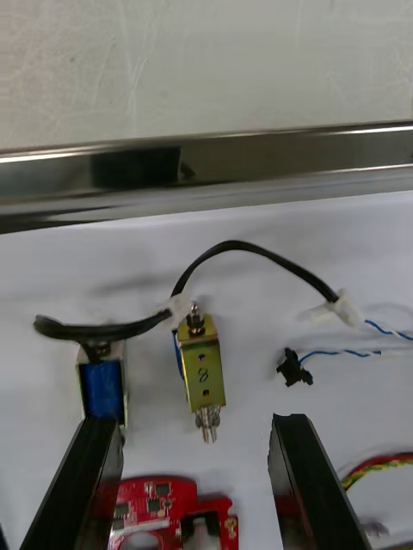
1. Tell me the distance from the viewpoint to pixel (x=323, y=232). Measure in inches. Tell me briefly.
Roughly 5 inches.
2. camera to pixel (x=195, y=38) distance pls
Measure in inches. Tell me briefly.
Roughly 4 inches.
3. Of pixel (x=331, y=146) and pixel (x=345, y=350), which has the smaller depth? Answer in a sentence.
Pixel (x=331, y=146) sits closer.
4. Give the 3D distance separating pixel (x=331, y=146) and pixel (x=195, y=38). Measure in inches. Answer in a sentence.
It's about 2 inches.
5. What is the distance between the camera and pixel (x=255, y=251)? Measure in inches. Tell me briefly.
Somewhere near 5 inches.
